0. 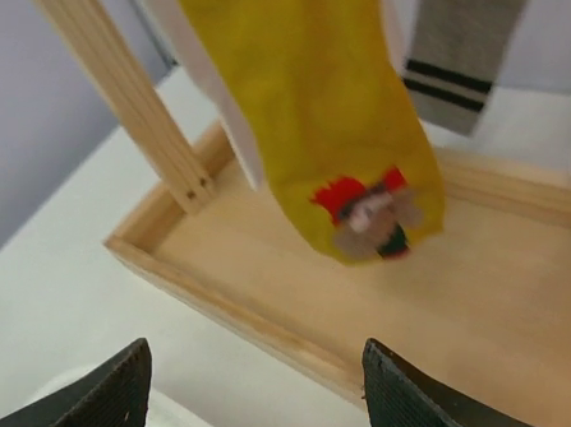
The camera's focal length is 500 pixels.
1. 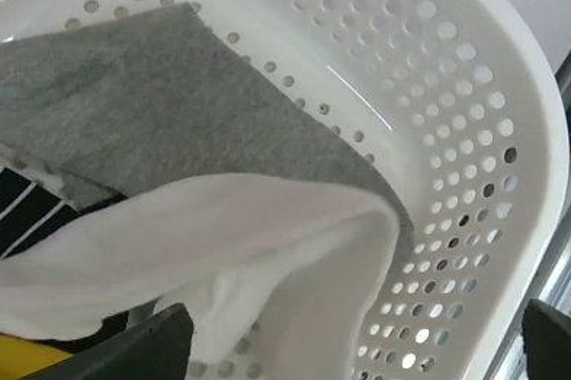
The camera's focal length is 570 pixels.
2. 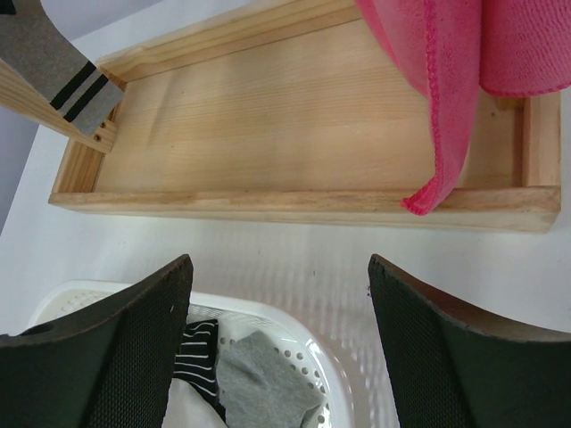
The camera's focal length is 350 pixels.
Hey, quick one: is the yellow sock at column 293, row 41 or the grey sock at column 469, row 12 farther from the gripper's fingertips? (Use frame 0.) grey sock
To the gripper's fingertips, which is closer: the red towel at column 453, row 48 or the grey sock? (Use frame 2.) red towel
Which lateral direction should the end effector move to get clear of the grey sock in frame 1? right
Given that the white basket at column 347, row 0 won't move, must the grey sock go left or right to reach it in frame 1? right
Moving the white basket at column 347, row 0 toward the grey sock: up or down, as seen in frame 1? down
